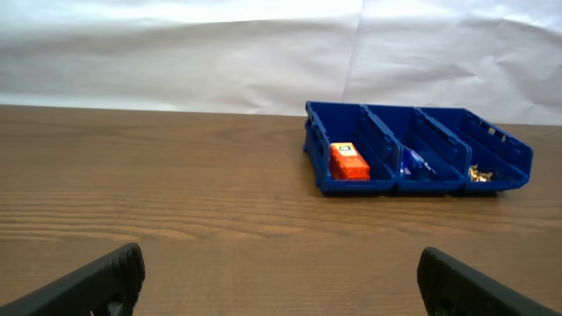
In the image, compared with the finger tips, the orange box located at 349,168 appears higher.
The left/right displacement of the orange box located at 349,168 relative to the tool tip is 8.4 cm to the right.
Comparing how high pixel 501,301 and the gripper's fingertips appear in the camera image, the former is lower.
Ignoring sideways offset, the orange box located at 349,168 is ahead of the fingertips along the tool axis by 27.5 cm.
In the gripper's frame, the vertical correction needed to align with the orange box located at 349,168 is 11.0 cm down.
